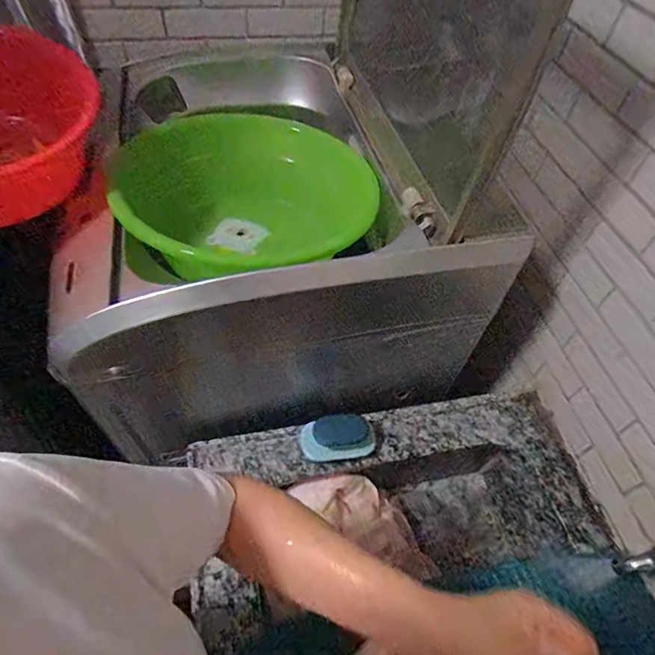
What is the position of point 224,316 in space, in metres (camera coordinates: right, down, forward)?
(-0.120, -0.013, 0.517)

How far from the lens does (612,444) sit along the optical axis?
650mm

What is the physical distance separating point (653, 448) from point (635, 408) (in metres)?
0.053

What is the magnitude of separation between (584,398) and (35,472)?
2.361 ft

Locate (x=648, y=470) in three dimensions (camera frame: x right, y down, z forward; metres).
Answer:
(0.426, 0.190, 0.590)

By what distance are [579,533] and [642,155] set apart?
1.741ft

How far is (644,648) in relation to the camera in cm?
57.9

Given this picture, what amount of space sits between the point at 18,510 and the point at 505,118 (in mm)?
850

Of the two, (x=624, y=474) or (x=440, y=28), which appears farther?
(x=440, y=28)

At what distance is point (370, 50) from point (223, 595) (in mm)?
927

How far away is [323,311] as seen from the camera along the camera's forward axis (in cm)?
55.9

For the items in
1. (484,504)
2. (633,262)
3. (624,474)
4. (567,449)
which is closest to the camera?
(633,262)

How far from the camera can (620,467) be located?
63.4 centimetres

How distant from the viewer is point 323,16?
89.8 centimetres

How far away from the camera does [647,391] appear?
22.70 inches

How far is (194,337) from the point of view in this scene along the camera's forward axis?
536 mm

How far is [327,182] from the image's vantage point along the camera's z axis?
937mm

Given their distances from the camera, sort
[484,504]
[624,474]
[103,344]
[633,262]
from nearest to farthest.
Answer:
[103,344] → [633,262] → [624,474] → [484,504]

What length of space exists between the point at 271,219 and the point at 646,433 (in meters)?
0.741

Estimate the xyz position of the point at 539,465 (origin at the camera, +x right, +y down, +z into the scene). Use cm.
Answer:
(34.7, 22.6, 72.7)

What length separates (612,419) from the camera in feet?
2.111

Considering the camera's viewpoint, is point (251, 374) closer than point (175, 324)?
No

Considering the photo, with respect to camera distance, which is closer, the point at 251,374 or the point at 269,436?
the point at 251,374
